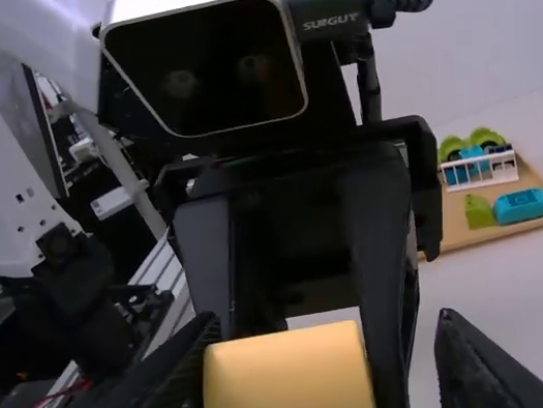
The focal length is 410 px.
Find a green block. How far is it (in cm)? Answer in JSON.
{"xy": [479, 210], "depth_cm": 48.1}
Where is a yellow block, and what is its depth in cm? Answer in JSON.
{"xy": [299, 378], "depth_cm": 7.6}
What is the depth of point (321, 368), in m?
0.076
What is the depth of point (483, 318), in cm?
38.1
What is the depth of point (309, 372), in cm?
7.6
